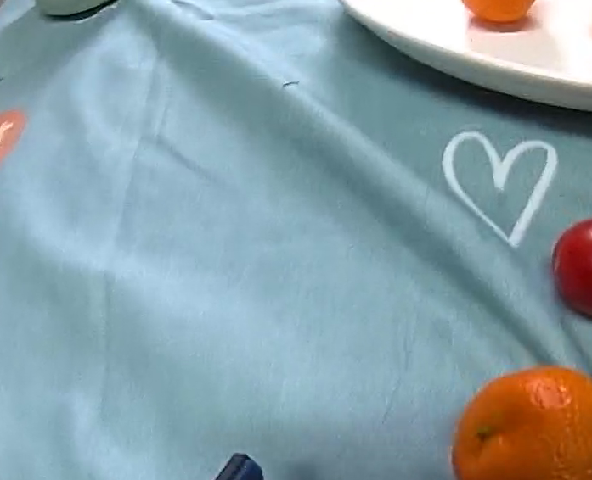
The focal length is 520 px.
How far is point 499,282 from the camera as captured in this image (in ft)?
0.496

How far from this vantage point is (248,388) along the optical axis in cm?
15.7

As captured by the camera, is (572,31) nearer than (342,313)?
No

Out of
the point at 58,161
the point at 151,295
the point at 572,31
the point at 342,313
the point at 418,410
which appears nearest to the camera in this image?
the point at 418,410

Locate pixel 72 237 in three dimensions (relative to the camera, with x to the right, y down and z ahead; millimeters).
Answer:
(-98, -4, 214)

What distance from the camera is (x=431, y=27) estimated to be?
0.232 meters

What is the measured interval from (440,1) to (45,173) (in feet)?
0.713

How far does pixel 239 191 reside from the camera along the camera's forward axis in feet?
0.671

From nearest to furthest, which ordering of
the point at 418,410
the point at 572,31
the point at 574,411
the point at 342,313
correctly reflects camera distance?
the point at 574,411
the point at 418,410
the point at 342,313
the point at 572,31

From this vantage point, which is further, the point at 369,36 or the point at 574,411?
the point at 369,36

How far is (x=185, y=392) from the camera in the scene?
162 mm

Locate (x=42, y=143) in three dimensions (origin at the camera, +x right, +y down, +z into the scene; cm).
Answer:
(-14.3, -5.6, 26.2)

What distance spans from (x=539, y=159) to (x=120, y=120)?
7.76 inches

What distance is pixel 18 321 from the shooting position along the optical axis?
197 millimetres

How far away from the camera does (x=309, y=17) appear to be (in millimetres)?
267

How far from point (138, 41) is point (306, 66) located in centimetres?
12.4

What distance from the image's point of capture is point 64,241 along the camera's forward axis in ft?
0.703

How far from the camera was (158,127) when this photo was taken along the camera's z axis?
0.790ft

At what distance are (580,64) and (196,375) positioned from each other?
0.663ft

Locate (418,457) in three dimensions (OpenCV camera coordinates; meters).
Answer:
(0.032, 0.060, 0.133)

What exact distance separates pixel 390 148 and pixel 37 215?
0.539 feet

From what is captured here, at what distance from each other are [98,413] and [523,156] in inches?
7.00
